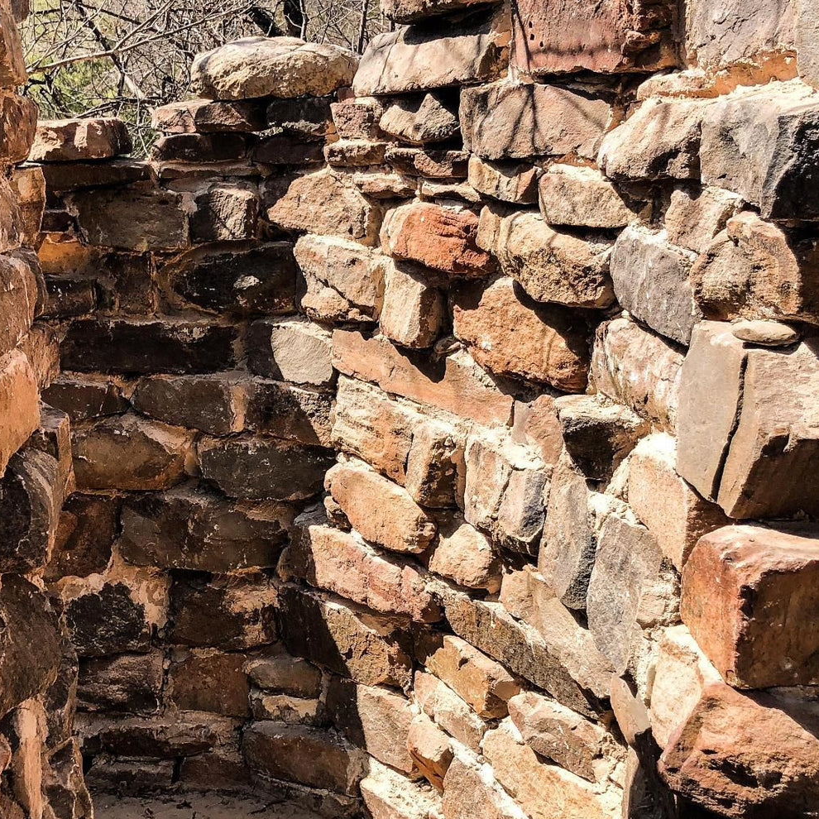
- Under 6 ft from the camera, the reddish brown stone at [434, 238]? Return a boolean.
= False
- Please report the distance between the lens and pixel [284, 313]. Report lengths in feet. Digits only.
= 13.8
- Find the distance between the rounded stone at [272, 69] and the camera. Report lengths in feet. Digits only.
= 13.0
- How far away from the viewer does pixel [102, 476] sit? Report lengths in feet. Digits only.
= 14.0
